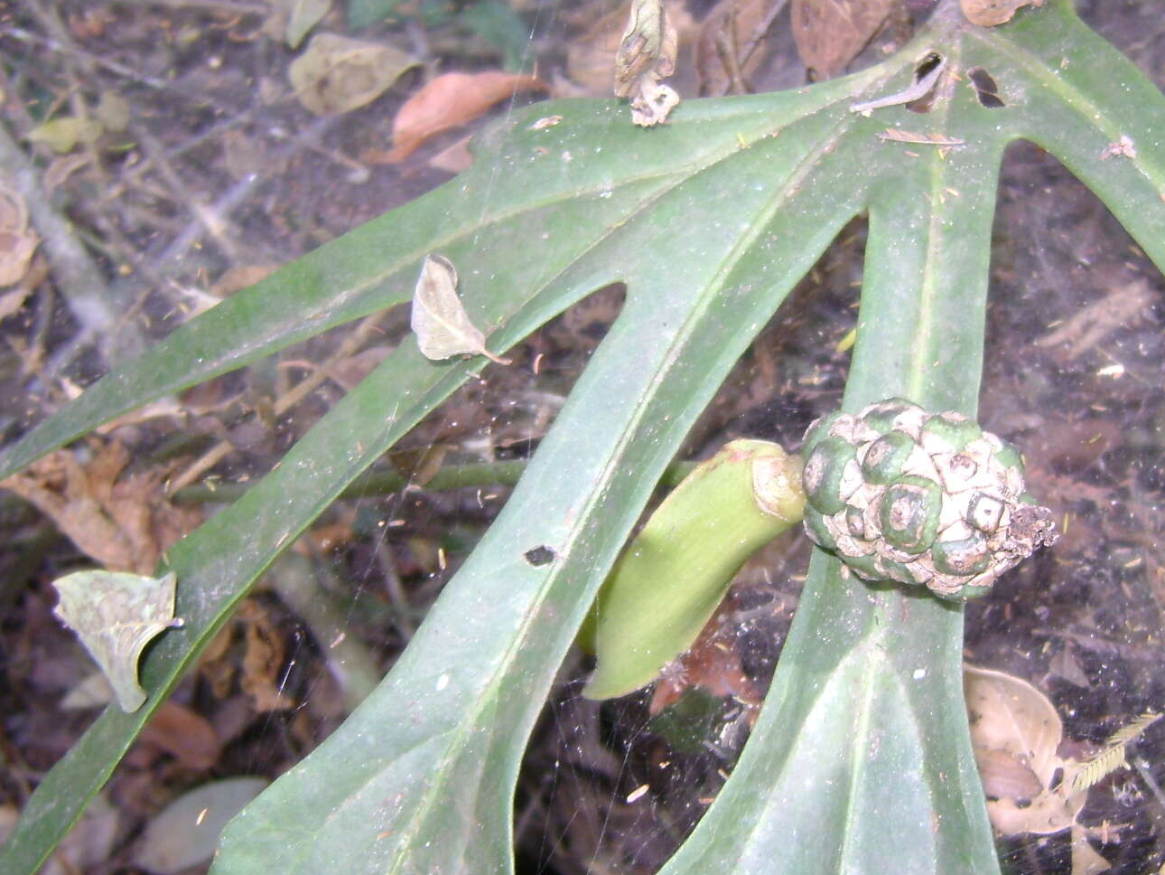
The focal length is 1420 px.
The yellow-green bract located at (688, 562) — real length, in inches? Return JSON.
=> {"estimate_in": 3.2}
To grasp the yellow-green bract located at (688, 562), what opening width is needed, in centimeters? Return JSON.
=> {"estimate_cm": 2.7}
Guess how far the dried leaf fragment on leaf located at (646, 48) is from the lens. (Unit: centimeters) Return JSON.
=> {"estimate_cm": 36.4}
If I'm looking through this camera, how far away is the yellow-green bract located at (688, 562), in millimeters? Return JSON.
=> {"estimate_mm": 365}
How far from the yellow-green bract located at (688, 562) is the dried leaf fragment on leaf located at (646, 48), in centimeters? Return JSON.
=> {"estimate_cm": 13.3}
